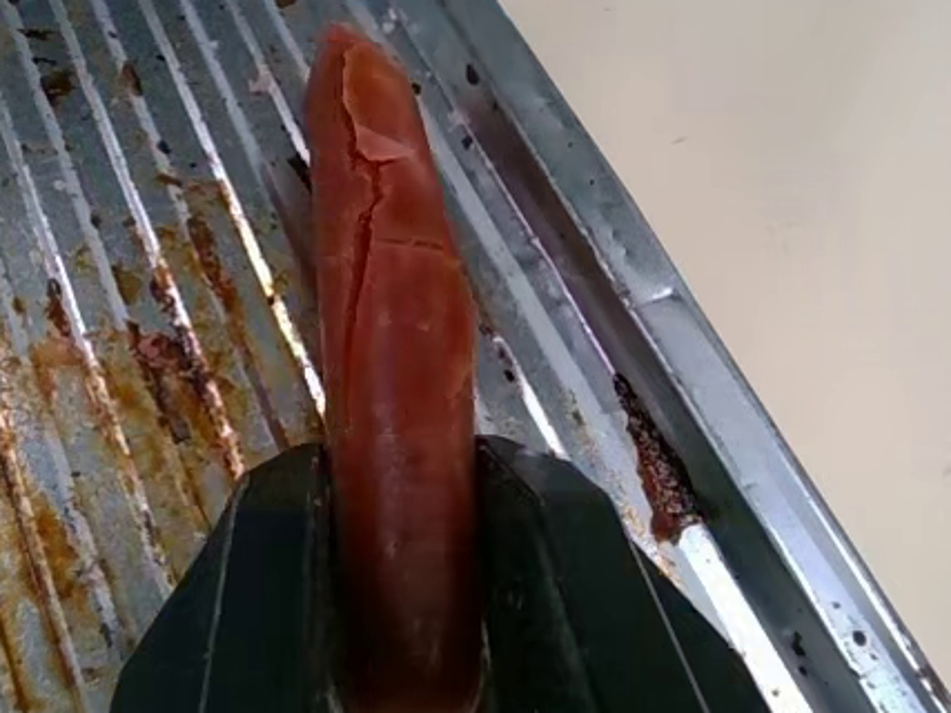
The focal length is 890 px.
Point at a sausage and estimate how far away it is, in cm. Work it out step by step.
Location: (395, 292)
Opposite edges: (325, 385), (472, 376)
Size in the image = sqrt((472 - 325)**2 + (385 - 376)**2) = 147 px
Physical size ~ 1.6 cm
Depth = focal length * physical size / size in the image = 890 * 1.6 / 147 = 9.7 cm
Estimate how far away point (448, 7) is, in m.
0.143
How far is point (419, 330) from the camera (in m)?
0.094
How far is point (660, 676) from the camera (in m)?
0.062
